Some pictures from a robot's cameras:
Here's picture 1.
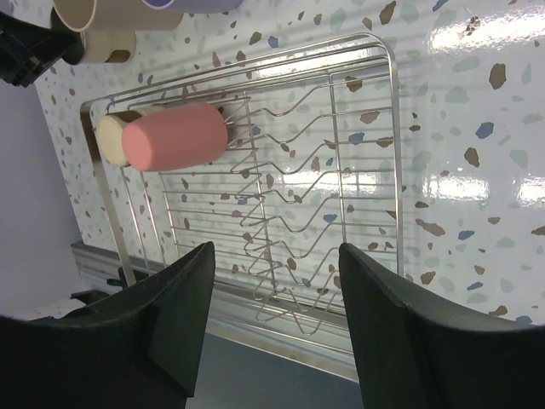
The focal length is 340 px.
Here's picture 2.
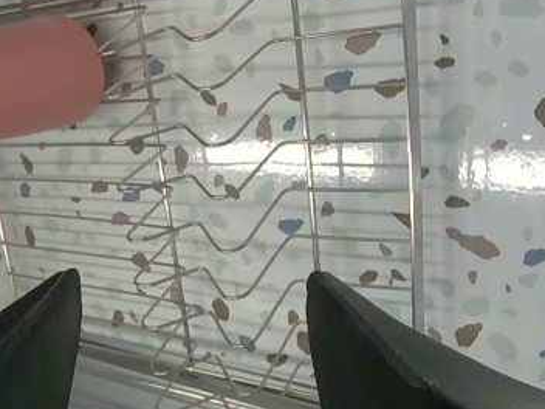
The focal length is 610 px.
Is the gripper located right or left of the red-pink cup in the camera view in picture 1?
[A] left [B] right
B
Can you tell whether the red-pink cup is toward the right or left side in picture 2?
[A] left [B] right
A
